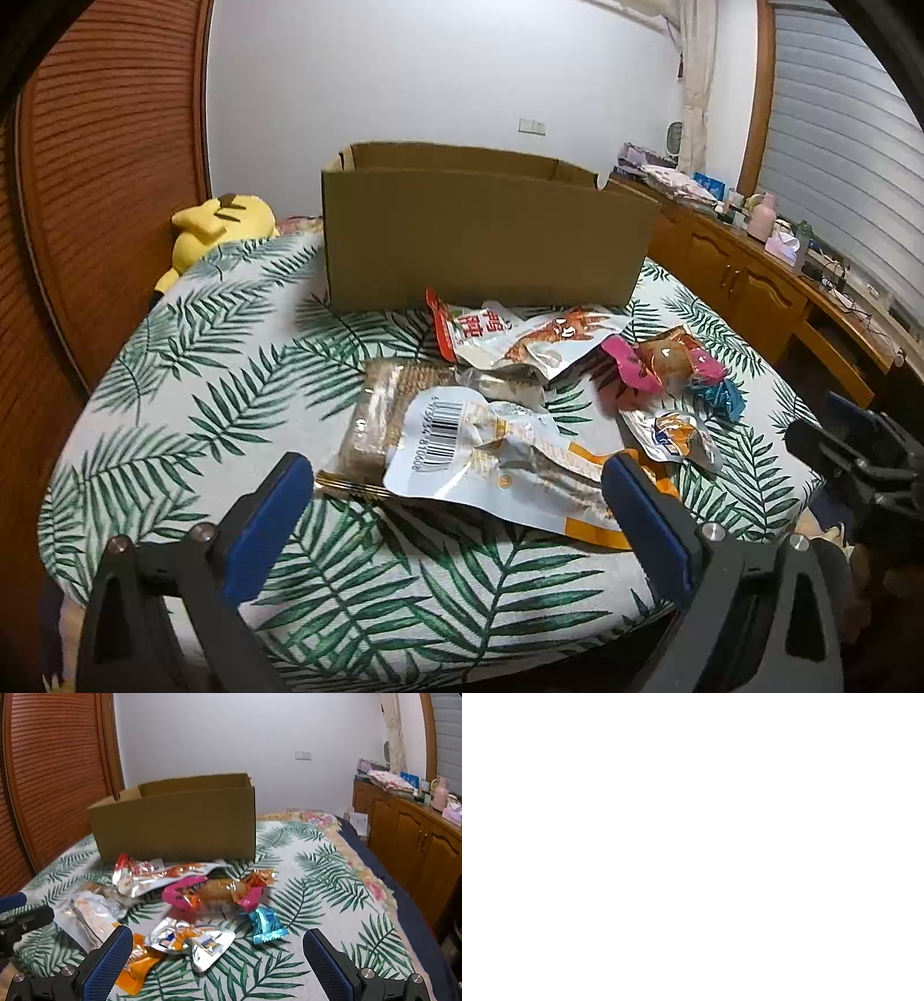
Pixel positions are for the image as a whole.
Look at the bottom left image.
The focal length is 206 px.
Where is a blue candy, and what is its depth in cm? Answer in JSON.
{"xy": [267, 922], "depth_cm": 19.6}
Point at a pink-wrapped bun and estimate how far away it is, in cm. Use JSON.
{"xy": [217, 895], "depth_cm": 23.3}
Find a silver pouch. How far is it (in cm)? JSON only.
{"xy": [190, 941], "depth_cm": 18.9}
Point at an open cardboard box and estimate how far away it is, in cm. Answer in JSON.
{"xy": [177, 821], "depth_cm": 31.6}
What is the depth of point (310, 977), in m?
0.155
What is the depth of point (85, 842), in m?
0.518
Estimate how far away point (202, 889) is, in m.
0.239
